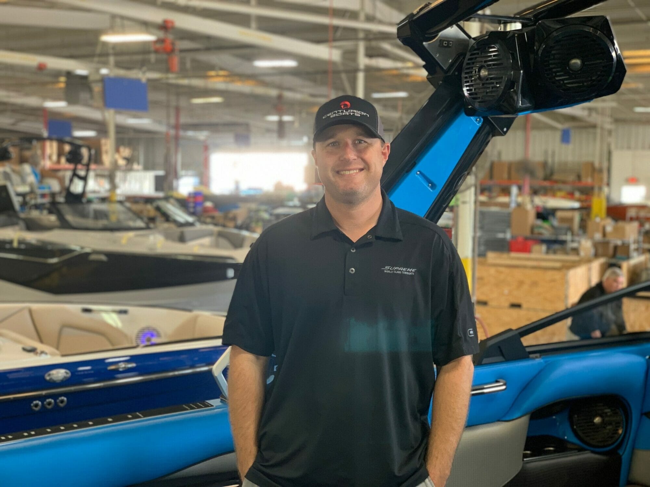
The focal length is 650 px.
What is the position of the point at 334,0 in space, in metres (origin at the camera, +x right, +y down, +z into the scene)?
(0.15, -3.91, 10.43)

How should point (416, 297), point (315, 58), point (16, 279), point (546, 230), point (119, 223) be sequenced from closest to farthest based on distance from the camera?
point (416, 297) → point (16, 279) → point (119, 223) → point (546, 230) → point (315, 58)

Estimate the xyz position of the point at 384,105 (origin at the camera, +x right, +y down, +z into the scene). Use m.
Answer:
(2.35, -5.41, 25.36)

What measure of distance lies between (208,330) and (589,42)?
2.54 metres

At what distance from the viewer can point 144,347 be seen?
2.95 meters

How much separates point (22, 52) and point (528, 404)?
17758 mm

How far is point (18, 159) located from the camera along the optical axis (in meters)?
20.4

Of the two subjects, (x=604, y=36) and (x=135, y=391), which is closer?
(x=604, y=36)

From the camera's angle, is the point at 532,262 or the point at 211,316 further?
the point at 532,262

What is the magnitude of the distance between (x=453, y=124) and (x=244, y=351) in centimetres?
98

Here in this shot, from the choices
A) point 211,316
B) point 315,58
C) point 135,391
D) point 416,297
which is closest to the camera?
point 416,297

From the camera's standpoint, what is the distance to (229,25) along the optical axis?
11.0 m

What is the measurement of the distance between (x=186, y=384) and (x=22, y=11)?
10270mm

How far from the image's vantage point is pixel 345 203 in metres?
1.62

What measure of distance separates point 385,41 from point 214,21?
3.84 meters

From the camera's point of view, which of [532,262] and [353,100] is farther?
[532,262]

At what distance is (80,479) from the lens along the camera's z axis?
178cm

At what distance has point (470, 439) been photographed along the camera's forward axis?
2.25 metres

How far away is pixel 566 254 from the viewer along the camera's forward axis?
10.1 m

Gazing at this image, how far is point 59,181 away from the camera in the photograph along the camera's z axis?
19.4 meters

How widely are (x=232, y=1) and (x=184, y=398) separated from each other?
947 centimetres

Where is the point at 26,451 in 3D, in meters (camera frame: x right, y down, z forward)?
(-0.80, 0.56, 1.74)

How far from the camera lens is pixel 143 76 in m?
12.4
